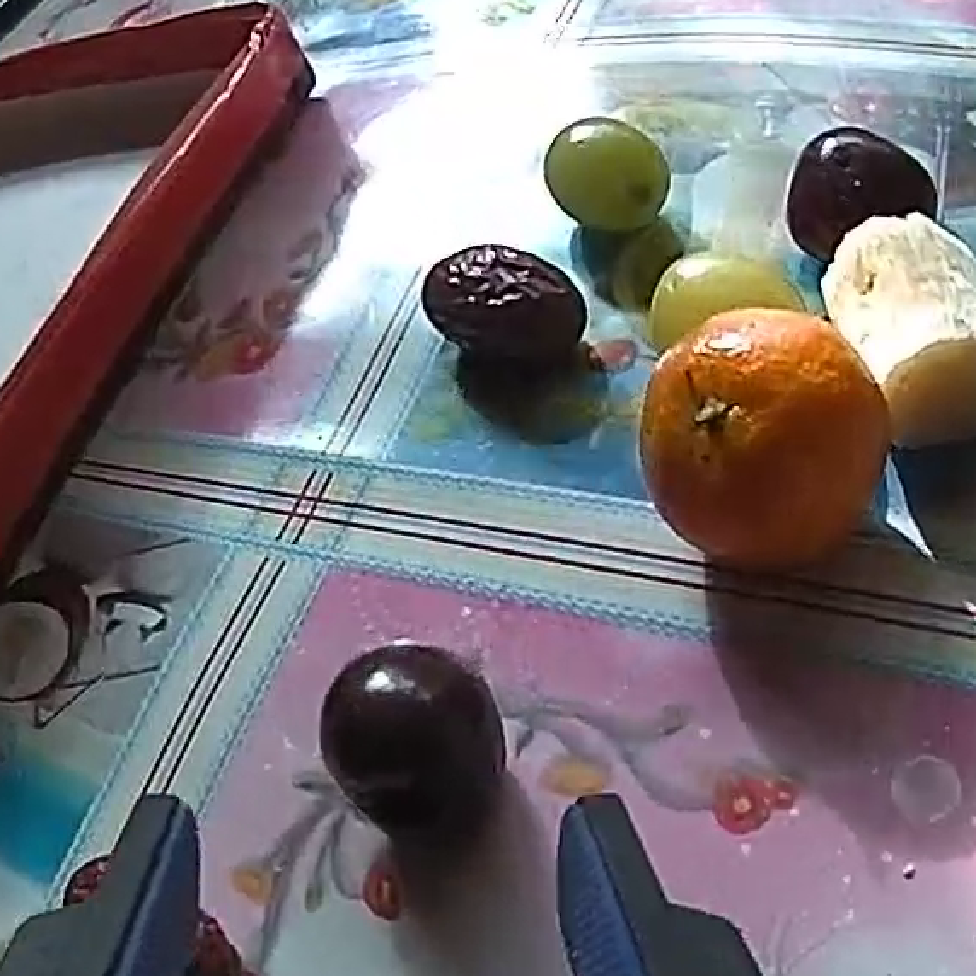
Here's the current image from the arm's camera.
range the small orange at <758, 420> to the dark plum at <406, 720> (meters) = 0.060
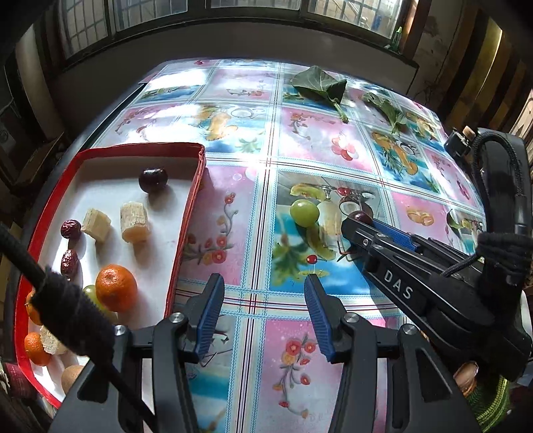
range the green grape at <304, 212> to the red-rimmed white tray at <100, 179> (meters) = 0.245
